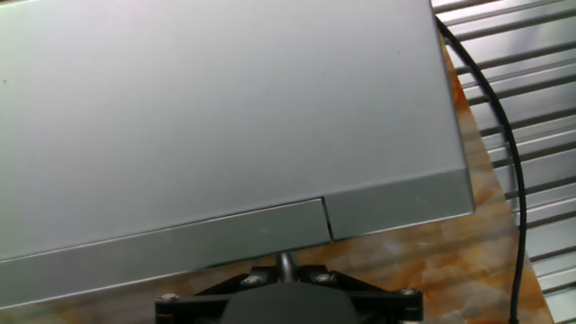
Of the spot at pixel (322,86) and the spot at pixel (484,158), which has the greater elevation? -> spot at pixel (322,86)
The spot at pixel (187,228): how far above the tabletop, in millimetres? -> 272
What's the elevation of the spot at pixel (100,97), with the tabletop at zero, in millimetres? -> 275
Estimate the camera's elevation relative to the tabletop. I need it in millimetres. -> 486
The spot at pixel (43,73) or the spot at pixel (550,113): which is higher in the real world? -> spot at pixel (43,73)
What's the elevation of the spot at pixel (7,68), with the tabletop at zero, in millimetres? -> 276
